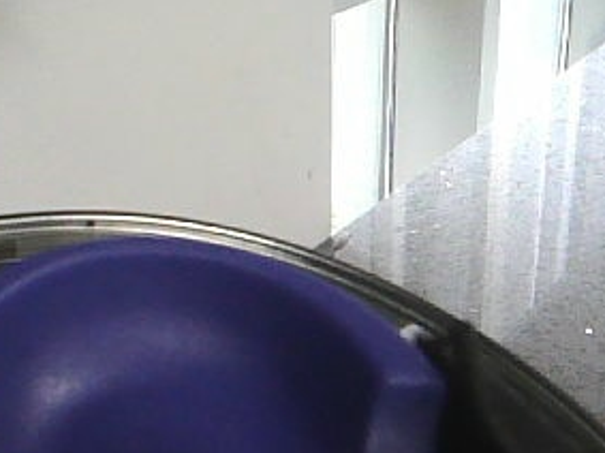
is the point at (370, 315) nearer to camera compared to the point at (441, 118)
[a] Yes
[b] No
a
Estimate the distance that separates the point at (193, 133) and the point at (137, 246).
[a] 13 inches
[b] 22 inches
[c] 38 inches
b
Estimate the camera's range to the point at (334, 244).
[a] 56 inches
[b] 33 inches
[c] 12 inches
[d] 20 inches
b
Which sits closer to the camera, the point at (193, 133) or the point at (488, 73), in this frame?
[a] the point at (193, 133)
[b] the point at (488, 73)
a
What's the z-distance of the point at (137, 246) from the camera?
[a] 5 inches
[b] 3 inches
a
